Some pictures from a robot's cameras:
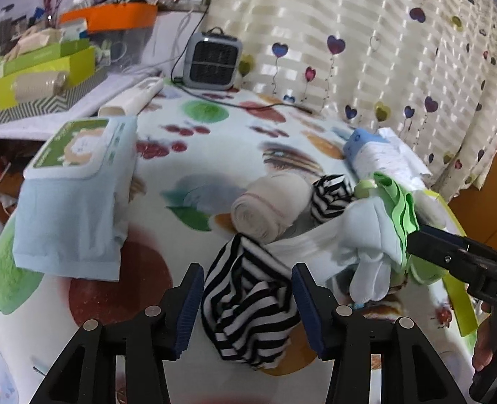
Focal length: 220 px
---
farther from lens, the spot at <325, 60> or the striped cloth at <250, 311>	the spot at <325, 60>
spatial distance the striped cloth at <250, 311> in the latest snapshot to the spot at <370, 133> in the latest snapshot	35 centimetres
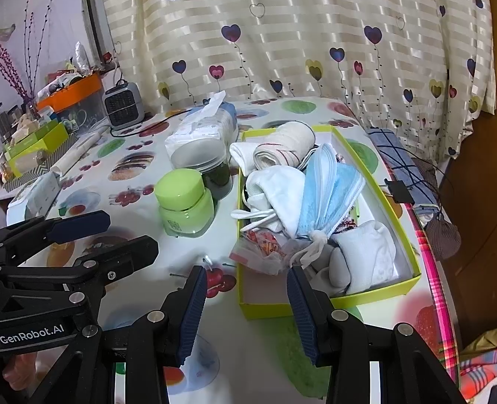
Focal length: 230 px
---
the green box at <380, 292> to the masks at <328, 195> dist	9 centimetres
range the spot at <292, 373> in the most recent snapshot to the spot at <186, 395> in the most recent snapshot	8 centimetres
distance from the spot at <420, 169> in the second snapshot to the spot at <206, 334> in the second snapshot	79 centimetres
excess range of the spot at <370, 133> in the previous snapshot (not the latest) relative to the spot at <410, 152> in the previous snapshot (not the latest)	5 centimetres
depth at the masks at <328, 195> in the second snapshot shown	17 centimetres
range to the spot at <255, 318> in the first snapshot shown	10 centimetres
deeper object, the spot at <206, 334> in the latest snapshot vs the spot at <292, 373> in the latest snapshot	the spot at <206, 334> in the latest snapshot
